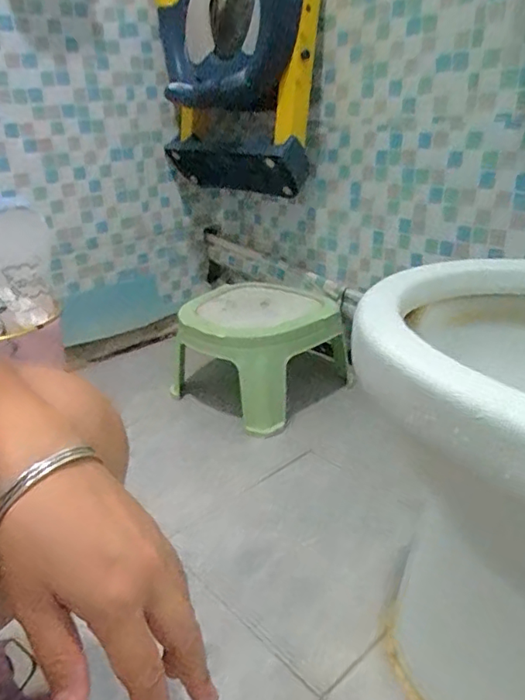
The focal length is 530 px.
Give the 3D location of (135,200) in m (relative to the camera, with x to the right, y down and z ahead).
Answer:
(-0.303, -0.356, 1.265)

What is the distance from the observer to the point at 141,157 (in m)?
1.248

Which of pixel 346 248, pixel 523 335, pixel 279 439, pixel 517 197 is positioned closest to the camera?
pixel 523 335

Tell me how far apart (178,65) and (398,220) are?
0.607 metres

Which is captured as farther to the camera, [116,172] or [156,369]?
[156,369]

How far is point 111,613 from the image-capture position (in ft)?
0.791

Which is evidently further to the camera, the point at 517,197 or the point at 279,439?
the point at 279,439

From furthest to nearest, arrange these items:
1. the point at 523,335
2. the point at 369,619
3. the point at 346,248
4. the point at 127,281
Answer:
the point at 127,281, the point at 346,248, the point at 369,619, the point at 523,335

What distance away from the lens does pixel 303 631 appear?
2.018 feet

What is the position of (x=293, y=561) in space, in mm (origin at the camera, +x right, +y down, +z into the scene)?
(42, 284, 715)

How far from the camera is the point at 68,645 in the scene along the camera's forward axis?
0.244 meters

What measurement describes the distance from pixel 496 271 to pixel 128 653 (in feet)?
1.535

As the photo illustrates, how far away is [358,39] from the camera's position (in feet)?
3.339

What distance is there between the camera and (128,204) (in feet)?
4.129

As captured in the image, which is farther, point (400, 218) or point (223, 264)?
point (223, 264)

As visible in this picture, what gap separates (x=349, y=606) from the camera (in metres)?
0.636

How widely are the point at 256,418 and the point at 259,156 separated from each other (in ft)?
1.907

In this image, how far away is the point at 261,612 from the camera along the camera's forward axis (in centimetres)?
64.2

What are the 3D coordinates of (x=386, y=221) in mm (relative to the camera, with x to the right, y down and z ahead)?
(247, -256, 1065)

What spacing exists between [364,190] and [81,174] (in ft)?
1.994

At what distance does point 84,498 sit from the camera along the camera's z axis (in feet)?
0.847

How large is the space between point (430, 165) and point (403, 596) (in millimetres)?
778

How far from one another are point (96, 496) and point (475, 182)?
2.877 ft
